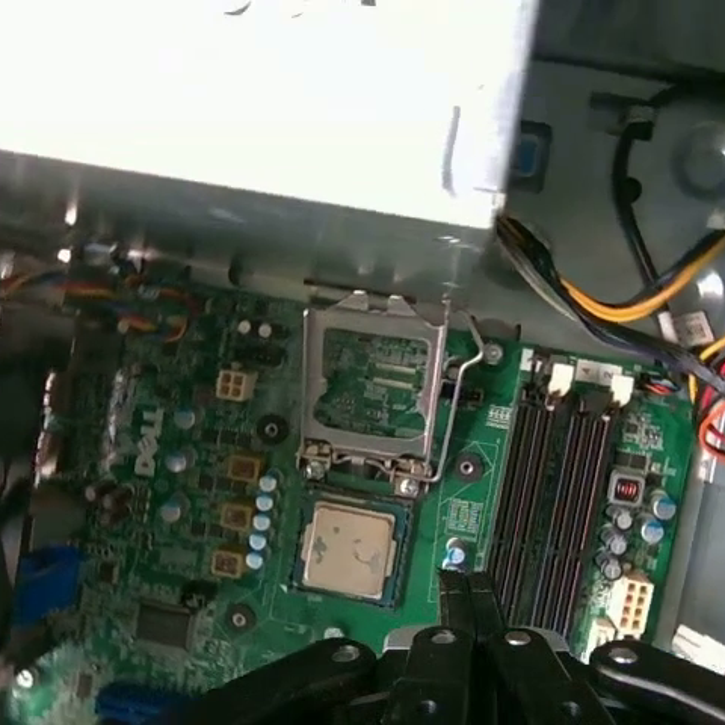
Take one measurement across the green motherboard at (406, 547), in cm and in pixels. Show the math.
True span ≈ 21.5 cm
Edges: (87, 502), (661, 584)
Span in the image = √((661 - 87)² + (584 - 502)²) = 580 px
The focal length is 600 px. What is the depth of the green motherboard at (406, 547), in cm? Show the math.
Distance = focal length × true span / span in the image = 600 × 21.5 / 580 = 22.2 cm
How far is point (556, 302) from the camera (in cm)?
21.0
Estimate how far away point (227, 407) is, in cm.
22.5
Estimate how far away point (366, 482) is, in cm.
22.4
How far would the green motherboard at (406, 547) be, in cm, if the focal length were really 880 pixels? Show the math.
Distance = focal length × true span / span in the image = 880 × 21.5 / 580 = 32.6 cm
